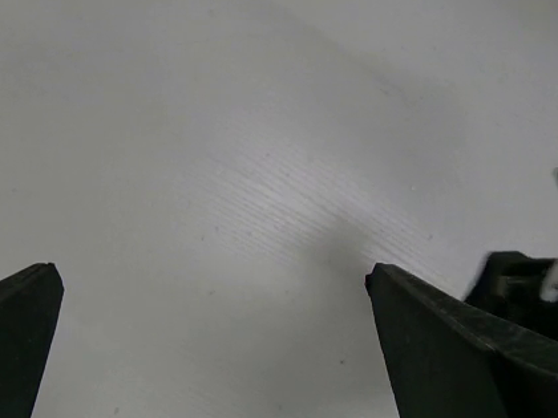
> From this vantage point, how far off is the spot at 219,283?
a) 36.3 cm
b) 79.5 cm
a
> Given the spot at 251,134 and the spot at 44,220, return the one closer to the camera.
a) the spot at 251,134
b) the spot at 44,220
b
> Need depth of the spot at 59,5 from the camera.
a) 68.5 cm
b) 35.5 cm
b
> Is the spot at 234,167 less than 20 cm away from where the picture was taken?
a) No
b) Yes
a
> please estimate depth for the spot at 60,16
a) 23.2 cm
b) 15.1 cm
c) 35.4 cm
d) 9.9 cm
c
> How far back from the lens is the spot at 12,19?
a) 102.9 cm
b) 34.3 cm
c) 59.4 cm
b
